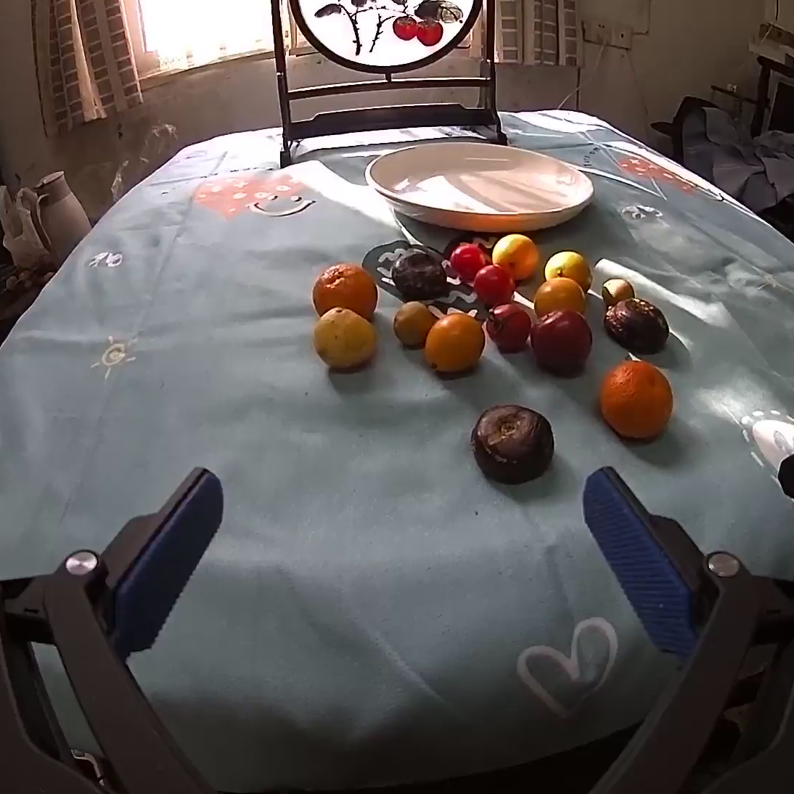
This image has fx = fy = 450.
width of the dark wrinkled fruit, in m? Around 0.042 metres across.
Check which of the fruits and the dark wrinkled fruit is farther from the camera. The fruits is farther.
